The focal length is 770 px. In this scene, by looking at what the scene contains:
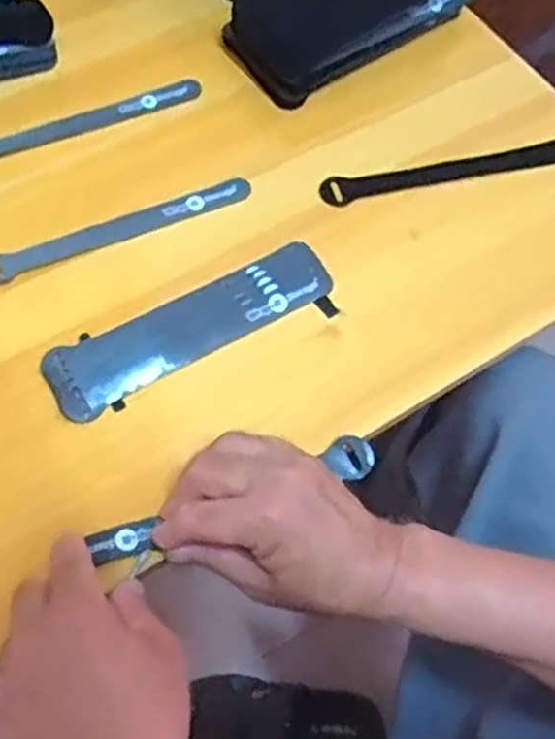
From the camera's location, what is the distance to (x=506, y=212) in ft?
1.912

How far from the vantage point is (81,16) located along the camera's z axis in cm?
63.0

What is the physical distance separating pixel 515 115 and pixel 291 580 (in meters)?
0.432

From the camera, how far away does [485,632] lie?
396 millimetres

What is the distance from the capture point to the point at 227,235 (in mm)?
551

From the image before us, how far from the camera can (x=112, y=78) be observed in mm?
615

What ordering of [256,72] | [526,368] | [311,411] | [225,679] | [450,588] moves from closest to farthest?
[450,588] → [311,411] → [526,368] → [256,72] → [225,679]

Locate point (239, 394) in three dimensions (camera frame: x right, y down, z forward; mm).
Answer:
(-25, 16, 499)

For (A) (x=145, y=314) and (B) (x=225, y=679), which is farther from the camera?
(B) (x=225, y=679)

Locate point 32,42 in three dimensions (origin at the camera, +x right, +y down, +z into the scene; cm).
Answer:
(-18.9, -25.3, 59.5)

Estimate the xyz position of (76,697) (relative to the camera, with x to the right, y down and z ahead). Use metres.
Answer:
(-0.088, 0.143, 0.328)

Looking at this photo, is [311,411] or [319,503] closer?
[319,503]

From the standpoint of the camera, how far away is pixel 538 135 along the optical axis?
619 millimetres

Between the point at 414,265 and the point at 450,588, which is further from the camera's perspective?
the point at 414,265

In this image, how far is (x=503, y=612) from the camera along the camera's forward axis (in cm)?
39.6

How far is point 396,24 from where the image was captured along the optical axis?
23.51 inches

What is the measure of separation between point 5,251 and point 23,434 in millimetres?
143

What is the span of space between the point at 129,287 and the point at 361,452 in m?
0.193

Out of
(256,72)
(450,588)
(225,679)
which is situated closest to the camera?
(450,588)

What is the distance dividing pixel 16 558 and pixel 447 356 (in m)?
0.306

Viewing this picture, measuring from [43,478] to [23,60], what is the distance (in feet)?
1.123

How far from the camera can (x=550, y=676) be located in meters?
0.397

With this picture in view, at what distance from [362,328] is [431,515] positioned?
0.180 meters
